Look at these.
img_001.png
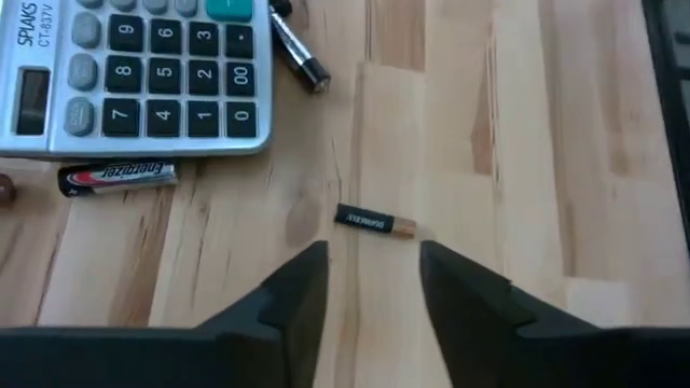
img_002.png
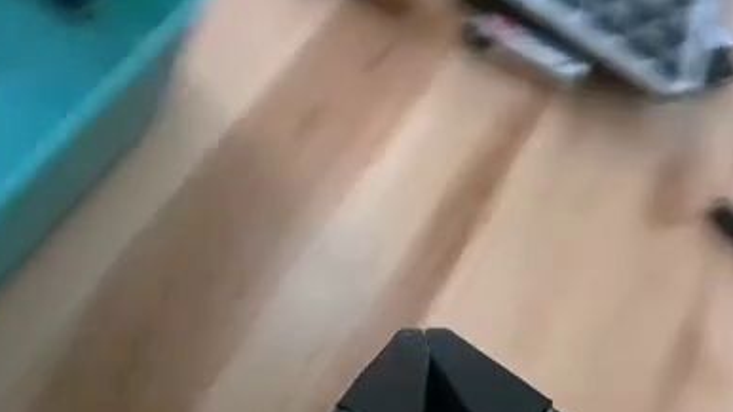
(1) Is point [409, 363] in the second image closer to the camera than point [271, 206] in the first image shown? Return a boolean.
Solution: True
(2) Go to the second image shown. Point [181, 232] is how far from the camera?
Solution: 187 millimeters
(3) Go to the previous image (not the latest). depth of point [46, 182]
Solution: 166 millimeters
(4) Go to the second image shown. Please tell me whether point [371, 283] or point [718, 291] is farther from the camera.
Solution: Point [718, 291]
